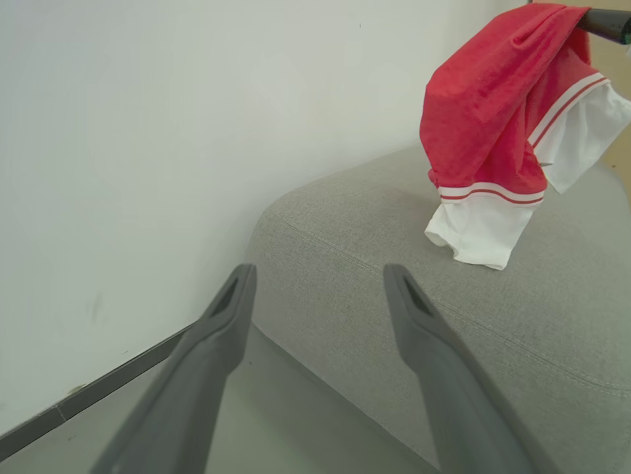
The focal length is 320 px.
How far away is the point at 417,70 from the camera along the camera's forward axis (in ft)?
2.837

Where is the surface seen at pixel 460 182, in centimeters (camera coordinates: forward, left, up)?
(33.1, -15.2, 5.7)

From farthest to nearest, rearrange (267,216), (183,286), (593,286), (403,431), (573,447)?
(183,286)
(267,216)
(403,431)
(593,286)
(573,447)

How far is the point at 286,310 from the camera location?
480 mm

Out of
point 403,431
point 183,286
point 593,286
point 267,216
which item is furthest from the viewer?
point 183,286

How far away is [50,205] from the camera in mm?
383

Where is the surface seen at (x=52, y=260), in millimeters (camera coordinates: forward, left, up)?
(410, 337, -30)

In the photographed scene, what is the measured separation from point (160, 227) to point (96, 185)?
0.115 m

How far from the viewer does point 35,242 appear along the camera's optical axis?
15.22 inches

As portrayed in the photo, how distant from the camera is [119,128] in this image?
0.403 m

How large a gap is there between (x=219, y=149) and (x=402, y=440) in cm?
49.9

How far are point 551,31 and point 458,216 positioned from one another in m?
0.187

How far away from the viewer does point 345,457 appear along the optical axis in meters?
0.515

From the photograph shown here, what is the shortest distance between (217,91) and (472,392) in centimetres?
51.4

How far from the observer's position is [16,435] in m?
0.458

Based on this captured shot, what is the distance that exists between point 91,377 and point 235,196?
0.382 meters

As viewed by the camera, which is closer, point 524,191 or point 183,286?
point 524,191

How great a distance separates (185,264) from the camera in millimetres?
580

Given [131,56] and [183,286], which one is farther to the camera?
[183,286]

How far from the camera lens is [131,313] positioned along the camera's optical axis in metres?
0.536

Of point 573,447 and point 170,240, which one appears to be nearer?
point 573,447

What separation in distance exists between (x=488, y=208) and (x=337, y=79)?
0.446 metres

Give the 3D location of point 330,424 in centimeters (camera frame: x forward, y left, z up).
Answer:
(55.6, -2.5, -32.5)
